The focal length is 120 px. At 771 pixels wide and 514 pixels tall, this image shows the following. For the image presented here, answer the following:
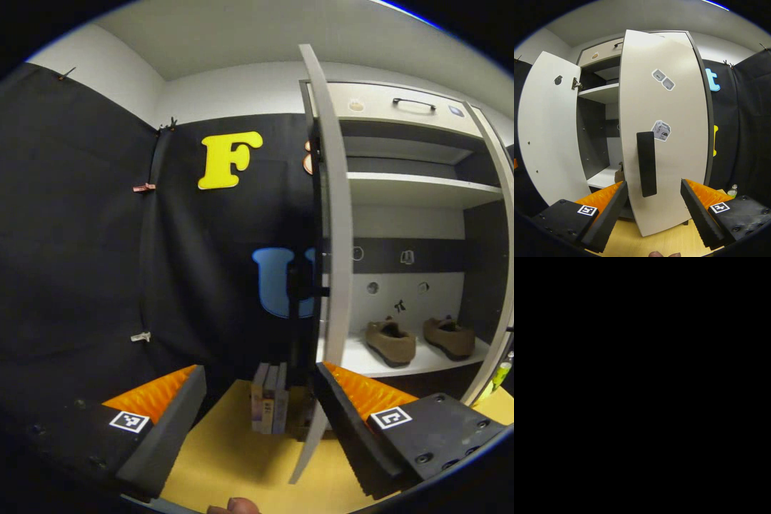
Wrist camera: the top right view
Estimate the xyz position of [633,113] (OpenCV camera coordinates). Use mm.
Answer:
(-22, -44, 280)

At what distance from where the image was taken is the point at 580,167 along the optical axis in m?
0.411

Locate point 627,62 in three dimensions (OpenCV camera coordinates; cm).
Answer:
(-4.6, -21.8, 27.7)

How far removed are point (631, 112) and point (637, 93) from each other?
5.9 centimetres

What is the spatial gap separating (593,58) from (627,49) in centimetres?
21.4

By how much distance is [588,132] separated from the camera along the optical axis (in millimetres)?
527

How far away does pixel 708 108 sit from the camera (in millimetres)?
301

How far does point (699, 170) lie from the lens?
304mm

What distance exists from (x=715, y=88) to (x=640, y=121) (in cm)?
101.4

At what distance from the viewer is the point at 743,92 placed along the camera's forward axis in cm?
75.1

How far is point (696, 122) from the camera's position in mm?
303

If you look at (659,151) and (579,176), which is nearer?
(659,151)

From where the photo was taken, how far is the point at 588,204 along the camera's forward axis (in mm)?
74

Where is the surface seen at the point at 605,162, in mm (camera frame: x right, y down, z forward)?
(-236, 244, 665)

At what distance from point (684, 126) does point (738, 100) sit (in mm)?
1090

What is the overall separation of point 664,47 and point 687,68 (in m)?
0.120

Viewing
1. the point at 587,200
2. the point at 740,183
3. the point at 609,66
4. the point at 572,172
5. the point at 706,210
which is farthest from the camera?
the point at 740,183

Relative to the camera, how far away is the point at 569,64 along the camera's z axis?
1.055 feet

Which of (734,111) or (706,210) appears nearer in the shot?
(706,210)

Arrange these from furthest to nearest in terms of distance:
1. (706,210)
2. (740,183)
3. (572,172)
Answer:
(740,183) → (572,172) → (706,210)

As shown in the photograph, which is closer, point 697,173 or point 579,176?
point 697,173

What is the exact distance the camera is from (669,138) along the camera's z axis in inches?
11.63

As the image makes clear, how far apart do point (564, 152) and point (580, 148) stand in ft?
0.349
